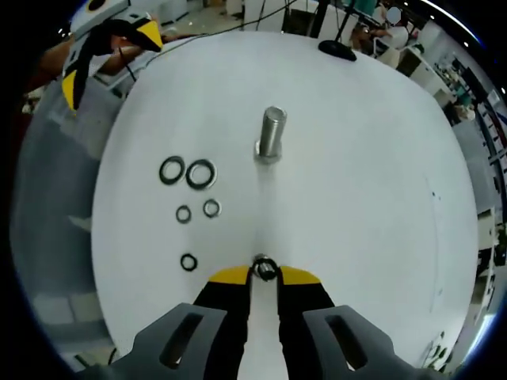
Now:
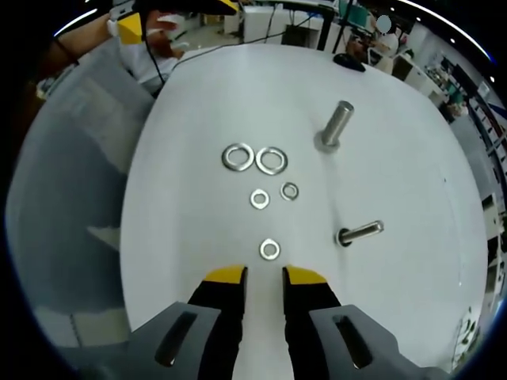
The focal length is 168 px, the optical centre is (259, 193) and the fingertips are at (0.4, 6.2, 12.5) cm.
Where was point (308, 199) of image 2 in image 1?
[230, 218]
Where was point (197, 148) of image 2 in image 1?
[143, 160]
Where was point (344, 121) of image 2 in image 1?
[277, 133]
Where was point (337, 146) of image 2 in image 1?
[278, 157]
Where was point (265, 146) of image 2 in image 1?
[197, 159]
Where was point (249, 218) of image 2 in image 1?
[174, 233]
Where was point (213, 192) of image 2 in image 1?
[149, 205]
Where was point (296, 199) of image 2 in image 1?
[217, 216]
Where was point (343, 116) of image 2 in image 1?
[273, 128]
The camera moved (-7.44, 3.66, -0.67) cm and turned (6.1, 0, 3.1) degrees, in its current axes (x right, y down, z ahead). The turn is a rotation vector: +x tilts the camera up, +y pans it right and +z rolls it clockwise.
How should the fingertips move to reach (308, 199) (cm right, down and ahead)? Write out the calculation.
Match in image 1: (230, 218)
Lens distortion: small
Without the rotation = (230, 218) rotated by (-6.1, 0, -3.1) degrees = (231, 238)
Disparity in x = 231 − 308 = -77 px
Pixels from centre = 231 − 259 = -28 px
Depth = (focal length × move right − pixels from centre × move ahead) ÷ disparity = (168 × (-7.44) − (-28) × (-0.67)) ÷ (-77) = (-1249.92 − 18.76) ÷ (-77) = -1268.68 ÷ (-77) = 16.5 cm
Right of the camera = (x − centre x) × depth ÷ focal length = (308 − 259) × 16.5 ÷ 168 = 4.8 cm
Down from the camera = (y − centre y) × depth ÷ focal length = (199 − 193) × 16.5 ÷ 168 = 0.6 cm
From the fingertips = (right, down, depth) − fingertips = (4.8, 0.6, 16.5) − (0.4, 6.2, 12.5) = (4.4, -5.6, 4.0) cm
Between the fingers? no
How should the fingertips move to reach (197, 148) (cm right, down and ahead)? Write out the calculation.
Match in image 1: (143, 160)
Lens distortion: too large to triangulate
Depth by eye ≈ 18.0 cm
Right of the camera ≈ -7.2 cm
Down from the camera ≈ -5.2 cm
From the fingertips = (right, down, depth) − fingertips = (-7.2, -5.2, 18.0) − (0.4, 6.2, 12.5) = (-7.6, -11.4, 5.5) cm
Between the fingers? no
